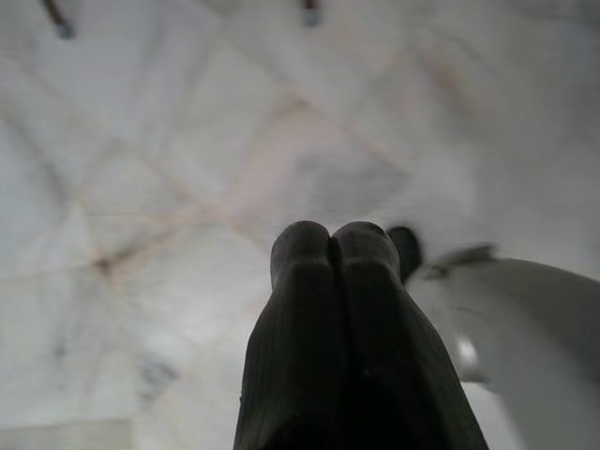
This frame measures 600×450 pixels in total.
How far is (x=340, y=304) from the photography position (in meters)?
0.066

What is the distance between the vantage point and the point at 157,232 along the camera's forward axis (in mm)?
673

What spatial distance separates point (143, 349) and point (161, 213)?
0.252 metres

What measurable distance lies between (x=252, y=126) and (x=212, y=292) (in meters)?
0.294

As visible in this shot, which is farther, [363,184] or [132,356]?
[132,356]

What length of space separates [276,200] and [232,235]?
97mm

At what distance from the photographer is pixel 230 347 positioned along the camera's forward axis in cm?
67.0

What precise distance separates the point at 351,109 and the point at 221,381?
20.34 inches

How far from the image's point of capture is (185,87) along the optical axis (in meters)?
0.658

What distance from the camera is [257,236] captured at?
64.8 cm

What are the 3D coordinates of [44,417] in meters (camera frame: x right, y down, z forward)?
(-0.515, 0.386, 0.763)

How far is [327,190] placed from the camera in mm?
625

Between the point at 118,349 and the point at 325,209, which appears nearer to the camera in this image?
the point at 325,209

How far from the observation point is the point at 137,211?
0.677m

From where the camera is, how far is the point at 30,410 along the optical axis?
76.8 centimetres

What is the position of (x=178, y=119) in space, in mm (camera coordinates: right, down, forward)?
(-213, -182, 658)

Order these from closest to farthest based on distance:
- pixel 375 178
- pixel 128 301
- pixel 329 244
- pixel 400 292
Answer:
pixel 400 292 → pixel 329 244 → pixel 375 178 → pixel 128 301

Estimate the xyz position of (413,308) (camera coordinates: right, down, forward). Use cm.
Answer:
(1.9, 1.5, 6.6)

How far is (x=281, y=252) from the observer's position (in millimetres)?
90

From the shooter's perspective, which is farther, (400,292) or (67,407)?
(67,407)

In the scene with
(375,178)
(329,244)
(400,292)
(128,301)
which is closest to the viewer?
(400,292)

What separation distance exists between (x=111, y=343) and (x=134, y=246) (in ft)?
0.630

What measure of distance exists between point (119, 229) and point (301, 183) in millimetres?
340
